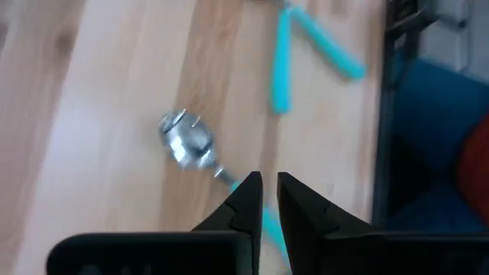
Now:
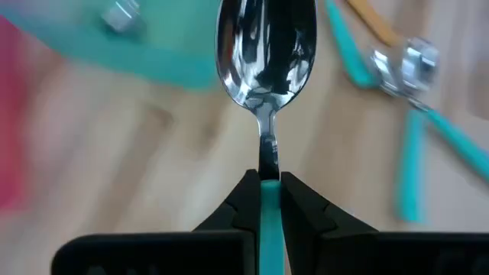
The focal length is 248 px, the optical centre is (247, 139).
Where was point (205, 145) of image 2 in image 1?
[57, 61]
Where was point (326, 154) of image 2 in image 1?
[201, 59]
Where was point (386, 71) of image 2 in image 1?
out of view
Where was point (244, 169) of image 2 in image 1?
[112, 83]
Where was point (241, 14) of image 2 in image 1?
moved
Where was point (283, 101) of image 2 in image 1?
moved
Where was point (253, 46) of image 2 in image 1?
moved
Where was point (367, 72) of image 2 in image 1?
out of view
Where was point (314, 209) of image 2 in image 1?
on the gripper
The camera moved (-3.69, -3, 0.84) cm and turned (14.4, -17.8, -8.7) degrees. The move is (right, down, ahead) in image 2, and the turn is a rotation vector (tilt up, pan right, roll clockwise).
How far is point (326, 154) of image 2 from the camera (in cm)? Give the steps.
Match in image 1: (201, 59)
Lens distortion: small
Corrected for the turn = (201, 59) rotated by (-14.4, 17.8, 8.7) degrees = (287, 124)
Parallax in x = 287 - 326 = -39 px
Pixels from centre = 287 - 247 = 40 px
Depth = (focal length * move right - pixels from centre * move ahead) / parallax = (248 * (-3.69) - 40 * 0.84) / (-39) = (-915.12 - 33.6) / (-39) = -948.72 / (-39) = 24.3 cm
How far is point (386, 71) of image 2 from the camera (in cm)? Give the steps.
Match in image 1: out of view, so can't triangulate
Estimated depth ~ 24.9 cm
